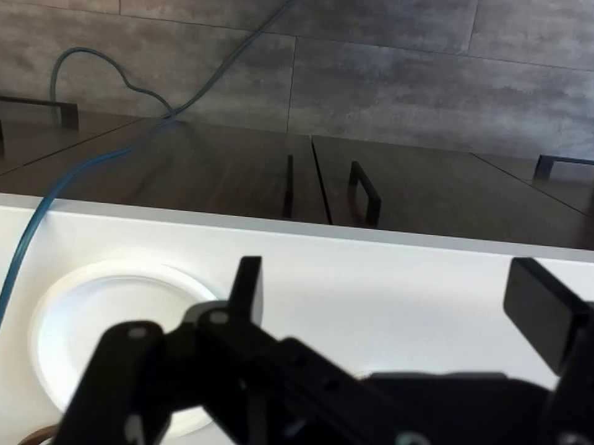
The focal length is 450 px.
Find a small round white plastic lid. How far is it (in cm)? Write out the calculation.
Location: (114, 292)
Endpoints: (33, 366), (167, 267)
Size in pixels = √((167 − 33)² + (366 − 267)²) = 167 px
Physical size ≈ 17.6 cm
Distance from the camera = focal length × physical size / size in pixels = 450 × 17.6 / 167 = 47.4 cm
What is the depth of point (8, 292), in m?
0.425
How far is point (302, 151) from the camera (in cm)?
92.3
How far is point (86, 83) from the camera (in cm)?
112.7
